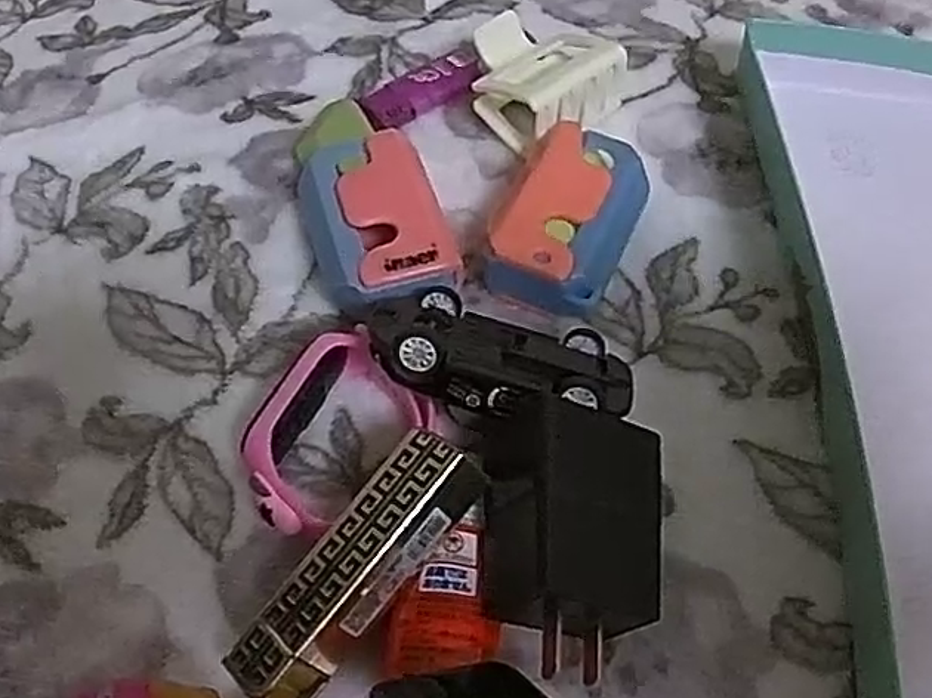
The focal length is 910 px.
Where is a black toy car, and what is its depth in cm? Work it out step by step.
Position in the image: (487, 363)
Opposite edges: (366, 326), (632, 399)
Size in pixels = sqrt((632 - 366)^2 + (399 - 326)^2) = 276 px
True size ≈ 7.5 cm
Distance = focal length * true size / size in pixels = 910 * 7.5 / 276 = 24.7 cm
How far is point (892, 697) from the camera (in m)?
0.180
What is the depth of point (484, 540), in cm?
22.6
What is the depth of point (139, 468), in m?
0.270
